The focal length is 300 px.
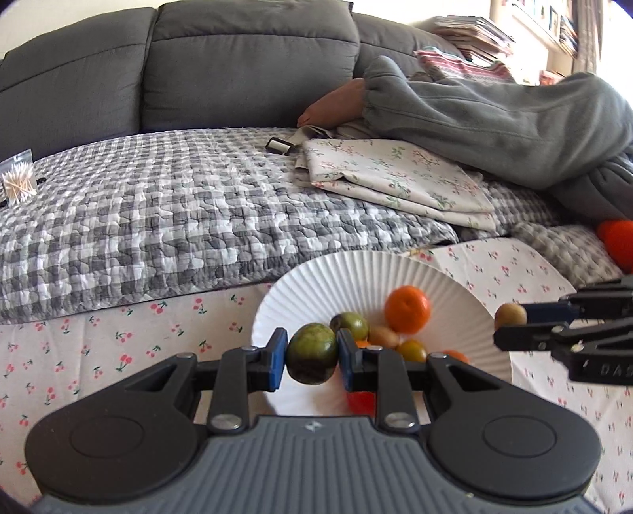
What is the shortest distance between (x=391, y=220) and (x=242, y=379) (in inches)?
12.85

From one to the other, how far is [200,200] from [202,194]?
1.3 centimetres

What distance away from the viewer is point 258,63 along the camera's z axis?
1.979ft

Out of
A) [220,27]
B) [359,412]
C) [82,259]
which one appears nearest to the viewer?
[359,412]

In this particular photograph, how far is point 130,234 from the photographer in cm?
26.5

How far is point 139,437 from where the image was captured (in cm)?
4.9

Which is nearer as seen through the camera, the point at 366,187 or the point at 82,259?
the point at 82,259

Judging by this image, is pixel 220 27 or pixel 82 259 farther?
pixel 220 27

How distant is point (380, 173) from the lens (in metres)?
0.41

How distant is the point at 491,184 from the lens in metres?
0.50

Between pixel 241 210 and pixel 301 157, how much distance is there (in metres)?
0.18

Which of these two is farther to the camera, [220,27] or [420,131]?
[220,27]

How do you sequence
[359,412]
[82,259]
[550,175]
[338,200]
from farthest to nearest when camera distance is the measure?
[550,175]
[338,200]
[82,259]
[359,412]

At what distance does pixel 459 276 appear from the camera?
338 millimetres

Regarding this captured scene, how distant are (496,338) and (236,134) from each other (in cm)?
64.0

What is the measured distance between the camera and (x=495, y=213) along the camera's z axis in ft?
1.45

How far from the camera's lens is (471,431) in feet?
0.17

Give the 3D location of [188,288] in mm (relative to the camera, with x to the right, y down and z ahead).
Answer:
(-123, 22, 272)

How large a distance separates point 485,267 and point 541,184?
0.32m

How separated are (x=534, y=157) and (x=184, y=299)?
24.82 inches

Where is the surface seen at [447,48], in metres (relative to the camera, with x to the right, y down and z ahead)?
(0.509, -0.825, 0.799)

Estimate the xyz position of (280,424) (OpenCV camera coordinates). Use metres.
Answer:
(-0.007, 0.036, 0.060)

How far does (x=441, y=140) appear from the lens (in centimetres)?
48.6
